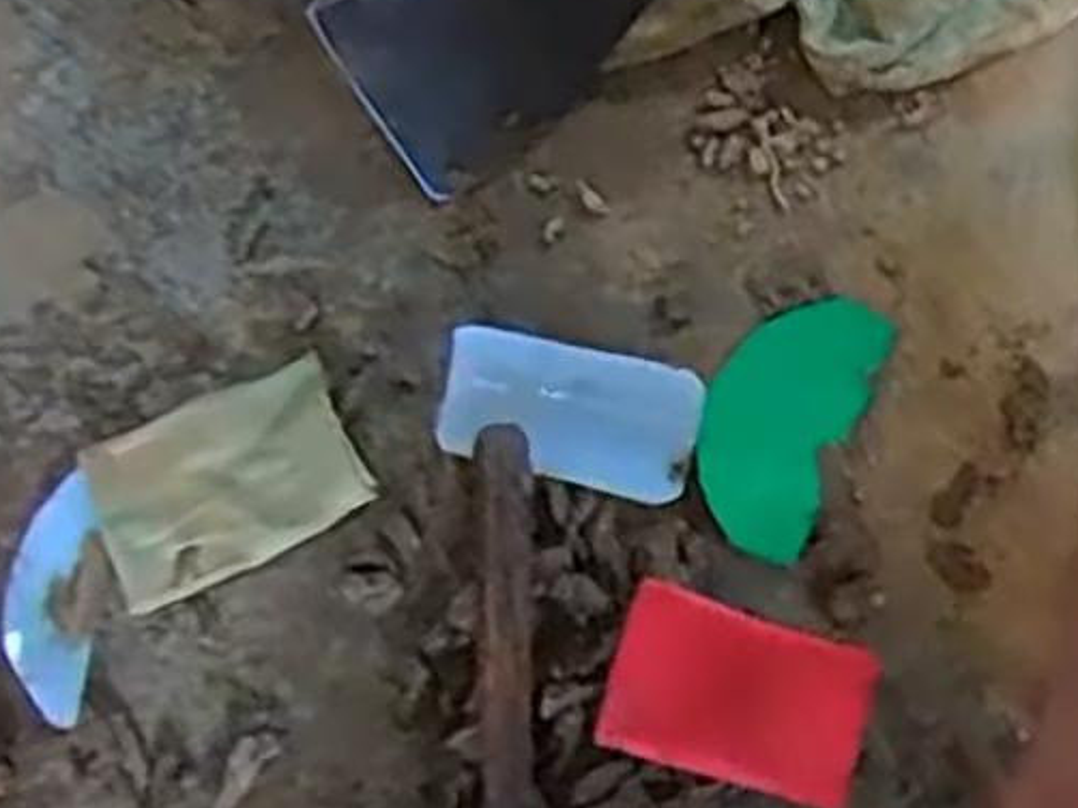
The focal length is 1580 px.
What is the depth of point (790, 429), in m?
0.474
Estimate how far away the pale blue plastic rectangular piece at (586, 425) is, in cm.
47.0
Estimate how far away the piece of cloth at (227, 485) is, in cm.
47.2
